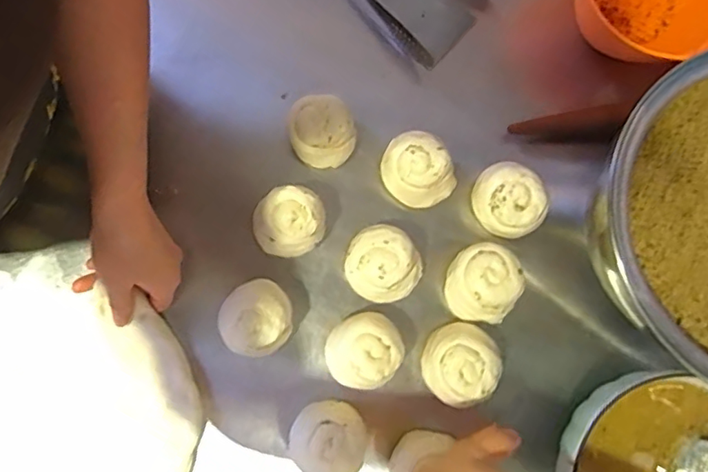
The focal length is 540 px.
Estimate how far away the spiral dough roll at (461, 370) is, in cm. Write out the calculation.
Edges: (461, 322), (461, 408)
True span ≈ 7.5 cm
Span in pixels = 408 - 322 = 86 px
Depth = focal length · true span / span in pixels = 540 · 7.5 / 86 = 47.1 cm
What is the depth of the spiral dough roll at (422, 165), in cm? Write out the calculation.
Edges: (417, 131), (417, 209)
True span ≈ 7.3 cm
Span in pixels = 209 - 131 = 78 px
Depth = focal length · true span / span in pixels = 540 · 7.3 / 78 = 50.5 cm
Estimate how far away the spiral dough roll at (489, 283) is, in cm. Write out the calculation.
Edges: (485, 242), (485, 324)
True span ≈ 7.2 cm
Span in pixels = 324 - 242 = 82 px
Depth = focal length · true span / span in pixels = 540 · 7.2 / 82 = 47.4 cm
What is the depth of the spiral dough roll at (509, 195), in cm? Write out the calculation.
Edges: (469, 200), (548, 200)
True span ≈ 7.2 cm
Span in pixels = 548 - 469 = 79 px
Depth = focal length · true span / span in pixels = 540 · 7.2 / 79 = 49.2 cm
